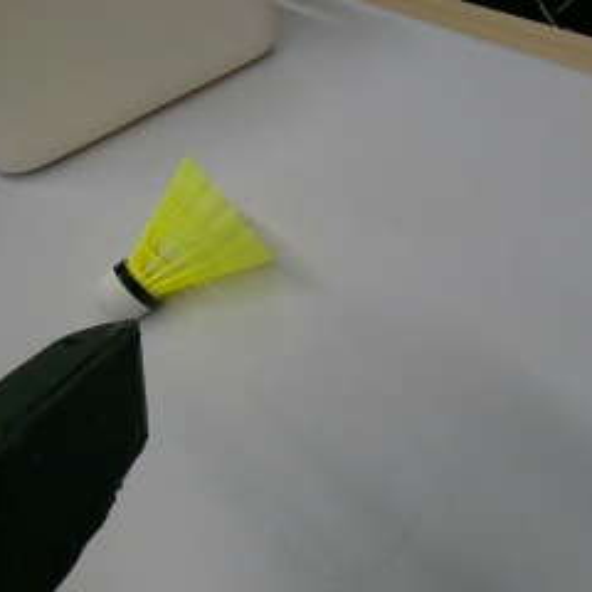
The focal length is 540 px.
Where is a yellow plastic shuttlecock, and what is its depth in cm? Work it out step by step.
Pixel: (198, 245)
Edges: (110, 312), (231, 207)
Size in the image = sqrt((231 - 110)**2 + (312 - 207)**2) = 160 px
Real size ~ 7.7 cm
Distance = focal length * real size / size in the image = 540 * 7.7 / 160 = 26.0 cm
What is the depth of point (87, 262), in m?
0.295
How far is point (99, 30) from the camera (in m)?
0.324
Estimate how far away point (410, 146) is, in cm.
34.0
